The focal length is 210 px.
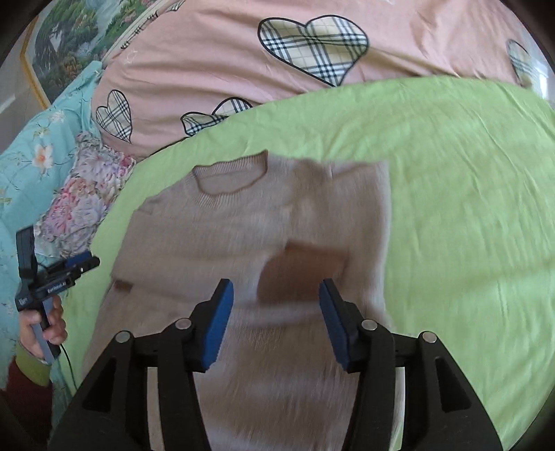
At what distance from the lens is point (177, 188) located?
381 mm

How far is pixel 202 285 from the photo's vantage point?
223 mm

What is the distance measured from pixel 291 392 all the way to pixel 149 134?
0.66 metres

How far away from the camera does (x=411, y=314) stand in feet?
0.45

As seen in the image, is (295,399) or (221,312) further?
(295,399)

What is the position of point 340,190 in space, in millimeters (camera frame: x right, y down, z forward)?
(75, -44, 235)

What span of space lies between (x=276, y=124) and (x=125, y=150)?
0.55 meters

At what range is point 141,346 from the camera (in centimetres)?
6.4

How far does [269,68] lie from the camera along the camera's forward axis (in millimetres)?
344

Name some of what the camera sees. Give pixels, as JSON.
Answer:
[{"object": "turquoise flowered quilt", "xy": [31, 146]}]

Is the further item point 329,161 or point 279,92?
point 279,92

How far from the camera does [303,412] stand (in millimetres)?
119

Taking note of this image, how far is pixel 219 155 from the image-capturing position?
0.40 m

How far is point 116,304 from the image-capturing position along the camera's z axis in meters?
0.28

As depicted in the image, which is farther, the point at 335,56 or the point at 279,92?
the point at 279,92

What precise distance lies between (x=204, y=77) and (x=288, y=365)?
0.52 m

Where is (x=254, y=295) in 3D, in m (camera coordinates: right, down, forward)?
(-0.018, 0.060, 0.188)

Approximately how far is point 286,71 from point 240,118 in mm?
145
